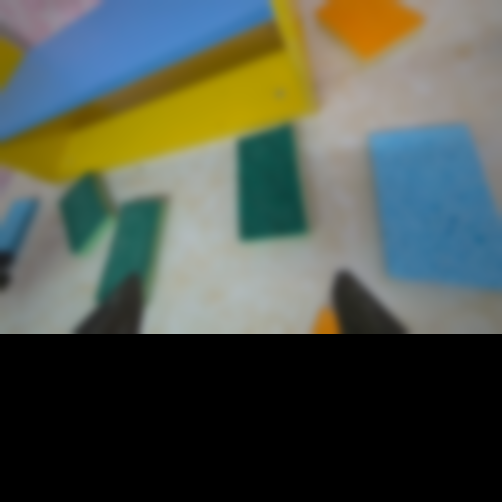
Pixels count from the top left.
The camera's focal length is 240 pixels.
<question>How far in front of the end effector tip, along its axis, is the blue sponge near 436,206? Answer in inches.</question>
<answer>3.5 inches.</answer>
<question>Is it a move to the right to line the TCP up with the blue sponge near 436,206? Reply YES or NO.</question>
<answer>YES.</answer>
